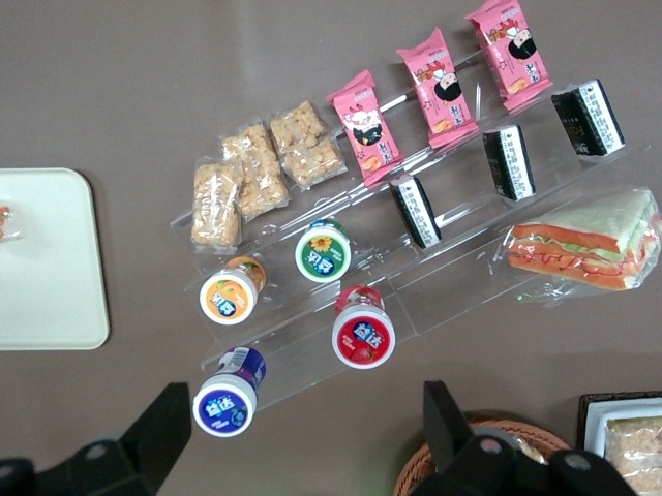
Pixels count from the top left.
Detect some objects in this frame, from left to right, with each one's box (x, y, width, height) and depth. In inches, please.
1. white tray: [0, 168, 109, 182], 23.0 in
2. clear plastic tray: [172, 54, 477, 354], 22.7 in
3. white bottle purple label: [199, 347, 67, 87], 14.1 in
4. white bottle green label: [300, 219, 49, 60], 15.5 in
5. pink snack packet: [327, 70, 76, 117], 18.7 in
6. black wrapped snack: [390, 175, 52, 74], 16.2 in
7. brown wicker basket: [393, 420, 176, 76], 23.3 in
8. pink snack packet: [397, 28, 81, 120], 18.1 in
9. pink snack packet: [465, 0, 87, 111], 17.5 in
10. black wrapped snack: [483, 125, 53, 75], 15.8 in
11. wrapped sandwich: [507, 189, 153, 101], 11.9 in
12. black wrapped snack: [551, 80, 74, 76], 15.4 in
13. white tray: [584, 398, 78, 59], 23.1 in

